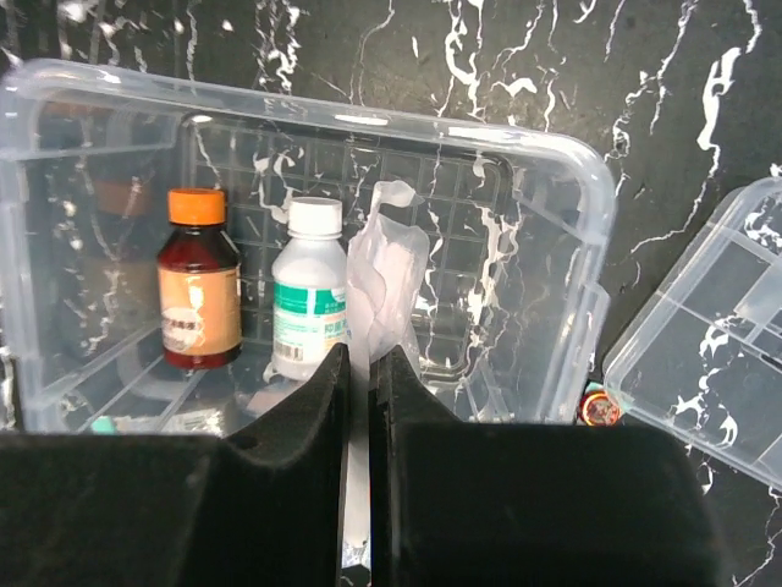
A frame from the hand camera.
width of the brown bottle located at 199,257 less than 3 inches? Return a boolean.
true
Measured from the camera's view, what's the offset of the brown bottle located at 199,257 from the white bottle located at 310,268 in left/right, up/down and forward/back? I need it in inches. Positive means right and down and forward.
-2.3, -0.2, 0.0
